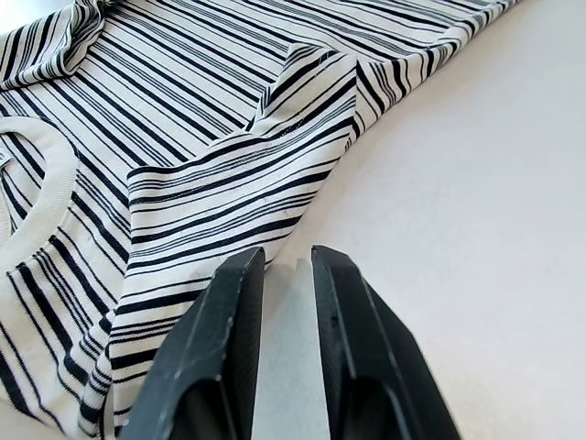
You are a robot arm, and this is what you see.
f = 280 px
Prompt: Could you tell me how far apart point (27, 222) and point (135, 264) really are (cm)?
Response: 8.2 cm

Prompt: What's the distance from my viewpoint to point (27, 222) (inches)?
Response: 5.7 in

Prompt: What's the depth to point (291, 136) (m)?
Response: 0.140 m

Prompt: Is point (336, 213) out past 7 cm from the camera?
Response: yes

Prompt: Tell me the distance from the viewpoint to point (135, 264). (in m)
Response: 0.116 m

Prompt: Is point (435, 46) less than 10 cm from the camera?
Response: no

